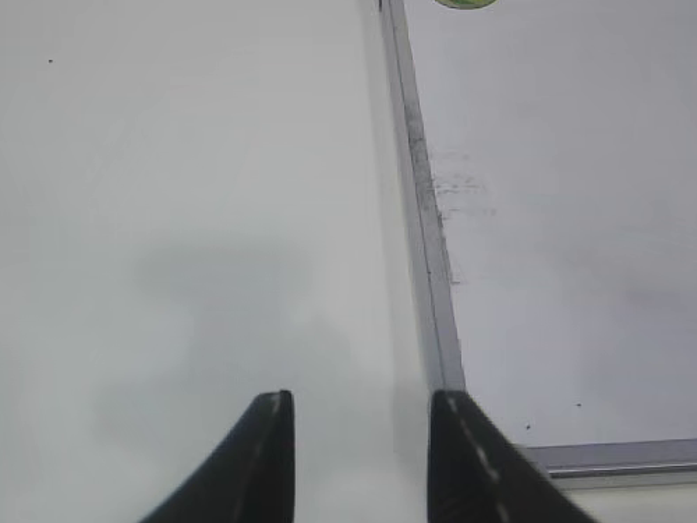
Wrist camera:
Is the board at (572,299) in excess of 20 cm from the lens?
Yes.
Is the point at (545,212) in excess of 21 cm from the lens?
Yes.
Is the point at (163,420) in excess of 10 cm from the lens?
Yes.
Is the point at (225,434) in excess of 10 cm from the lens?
Yes.
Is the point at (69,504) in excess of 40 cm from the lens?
No.
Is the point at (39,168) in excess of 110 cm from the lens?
No.
